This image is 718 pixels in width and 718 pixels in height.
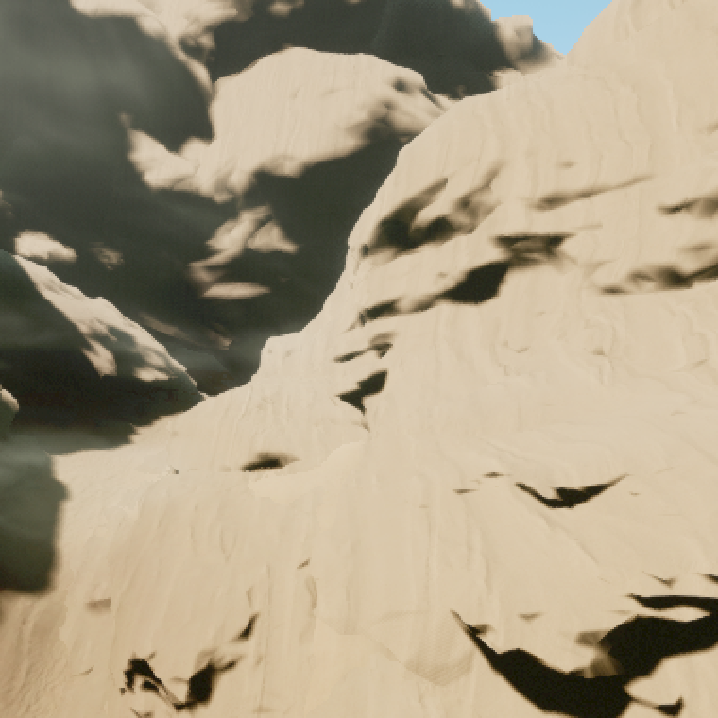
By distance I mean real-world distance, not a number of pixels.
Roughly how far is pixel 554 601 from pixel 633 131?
2416 centimetres

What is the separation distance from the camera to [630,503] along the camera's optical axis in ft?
56.5

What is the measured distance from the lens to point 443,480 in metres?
21.5

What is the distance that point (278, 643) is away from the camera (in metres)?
16.7

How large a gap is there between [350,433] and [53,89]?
71.1 m

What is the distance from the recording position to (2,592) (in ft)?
64.6

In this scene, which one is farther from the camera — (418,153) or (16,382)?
(16,382)

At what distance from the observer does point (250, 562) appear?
1896cm

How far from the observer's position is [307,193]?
76.2 meters

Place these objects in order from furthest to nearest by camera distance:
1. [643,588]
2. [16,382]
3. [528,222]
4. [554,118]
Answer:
[16,382] > [554,118] > [528,222] > [643,588]

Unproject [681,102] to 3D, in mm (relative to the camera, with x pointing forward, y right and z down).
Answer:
(31969, 13961, -11013)

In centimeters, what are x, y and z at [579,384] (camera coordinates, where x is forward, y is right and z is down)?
(2483, 817, 118)

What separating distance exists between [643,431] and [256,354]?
5980 centimetres

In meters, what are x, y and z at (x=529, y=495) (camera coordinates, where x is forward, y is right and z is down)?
(19.42, 5.19, 4.36)

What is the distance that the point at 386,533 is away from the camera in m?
20.2

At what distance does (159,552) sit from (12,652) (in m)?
5.96

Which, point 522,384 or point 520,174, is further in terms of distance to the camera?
point 520,174

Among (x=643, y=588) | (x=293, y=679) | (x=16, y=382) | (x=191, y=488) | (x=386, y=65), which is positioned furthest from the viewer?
(x=386, y=65)

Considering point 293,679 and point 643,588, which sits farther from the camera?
point 293,679

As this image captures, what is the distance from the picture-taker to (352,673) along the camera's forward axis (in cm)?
1551

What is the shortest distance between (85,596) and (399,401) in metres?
16.9

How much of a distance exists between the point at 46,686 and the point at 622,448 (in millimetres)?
19498

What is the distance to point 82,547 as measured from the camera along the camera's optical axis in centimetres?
2378
